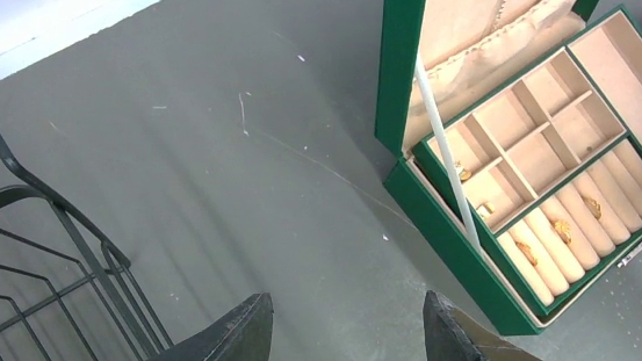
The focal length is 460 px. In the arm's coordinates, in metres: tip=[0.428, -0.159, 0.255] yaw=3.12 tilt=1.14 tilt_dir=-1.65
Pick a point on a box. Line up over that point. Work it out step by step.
Box: at (575, 132)
Going straight down, the gripper lands at: (314, 344)
Error right in the image ≈ 0.208 m
Error up in the image ≈ 0.169 m
Image right, in the arm's axes = (cos(yaw), sin(yaw)) = (cos(3.12), sin(3.12)) = (-1.000, 0.022)
Image up, in the arm's axes = (-sin(yaw), cos(yaw)) = (-0.022, -1.000)
Move = error right × image right + error up × image up = 0.208 × (-1.000, 0.022) + 0.169 × (-0.022, -1.000) = (-0.212, -0.164) m
Target = tip + move = (0.428, -0.159) + (-0.212, -0.164) = (0.216, -0.323) m
Distance to move = √((-0.212)² + (-0.164)²) = 0.268 m
Lined up before moving (within 0.02 m)? 0.268 ≥ 0.02, so no
